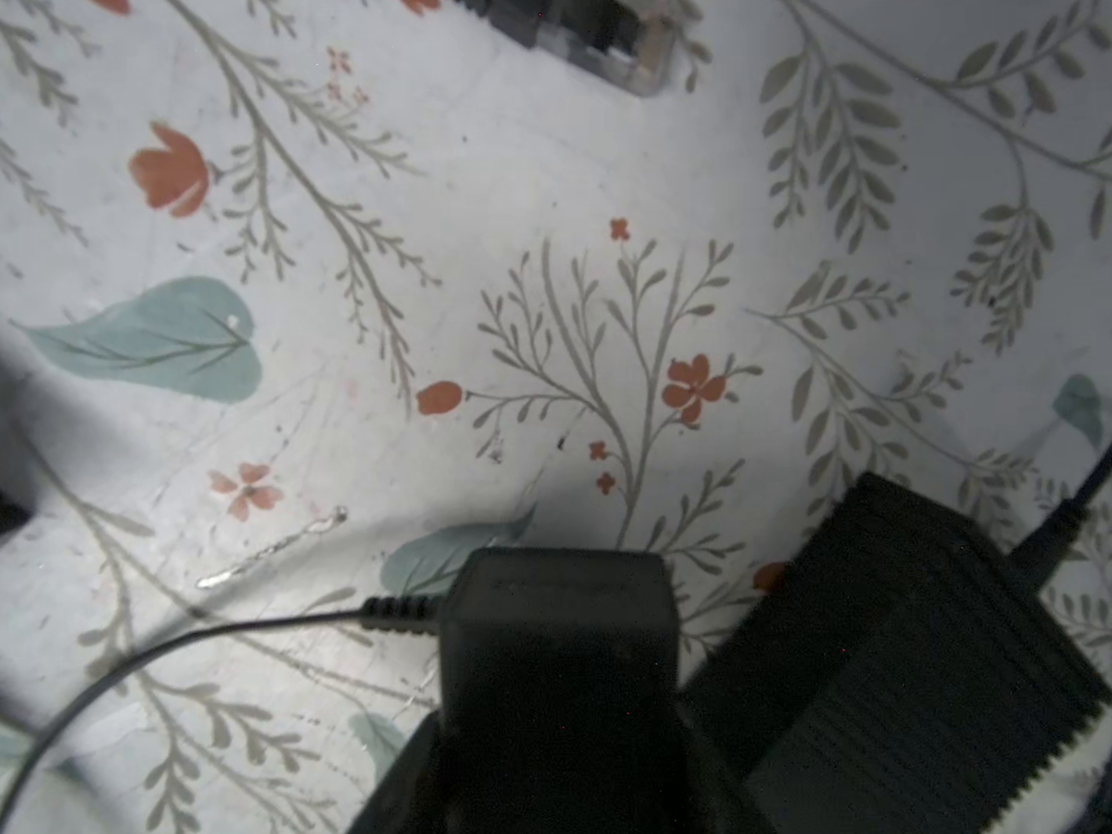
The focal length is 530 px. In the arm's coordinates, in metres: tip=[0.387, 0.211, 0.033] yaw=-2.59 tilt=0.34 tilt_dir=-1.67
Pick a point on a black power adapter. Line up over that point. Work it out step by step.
Black power adapter: at (559, 673)
Going straight down, the gripper lands at: (556, 740)
Error right in the image ≈ -0.003 m
Error up in the image ≈ 0.024 m
Image right, in the arm's axes = (cos(yaw), sin(yaw)) = (cos(-2.59), sin(-2.59)) = (-0.852, -0.524)
Image up, in the arm's axes = (-sin(yaw), cos(yaw)) = (0.524, -0.852)
Move = error right × image right + error up × image up = -0.003 × (-0.852, -0.524) + 0.024 × (0.524, -0.852) = (0.015, -0.019) m
Target = tip + move = (0.387, 0.211) + (0.015, -0.019) = (0.402, 0.192) m
Distance to move = √(0.015² + (-0.019)²) = 0.024 m
Lined up before the move (within 0.02 m)? 0.024 ≥ 0.02, so no
